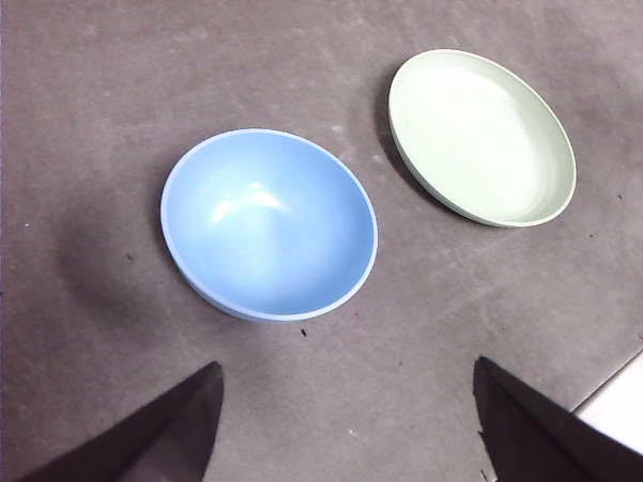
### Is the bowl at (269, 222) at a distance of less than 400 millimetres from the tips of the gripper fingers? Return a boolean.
True

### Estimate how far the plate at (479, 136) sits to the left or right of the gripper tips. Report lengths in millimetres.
128 millimetres to the right

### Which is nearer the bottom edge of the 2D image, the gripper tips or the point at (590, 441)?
The point at (590, 441)

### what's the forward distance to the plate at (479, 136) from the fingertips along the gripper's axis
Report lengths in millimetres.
392 millimetres

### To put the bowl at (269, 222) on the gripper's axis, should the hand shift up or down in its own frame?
Down

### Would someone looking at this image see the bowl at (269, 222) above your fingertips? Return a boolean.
True

